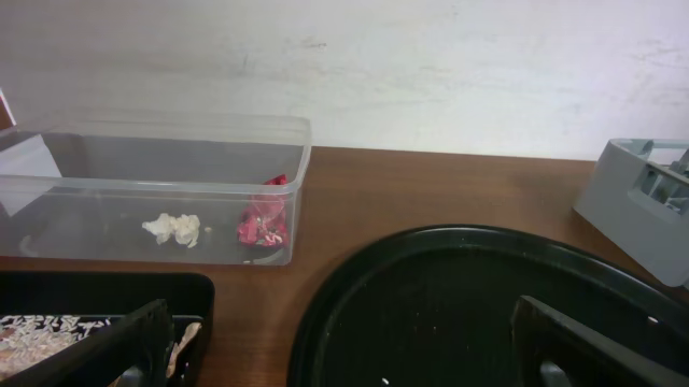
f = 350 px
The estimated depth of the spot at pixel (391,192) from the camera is 50 centimetres.
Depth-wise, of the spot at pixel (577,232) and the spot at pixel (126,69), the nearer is the spot at pixel (577,232).
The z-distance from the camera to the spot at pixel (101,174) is 48 centimetres.
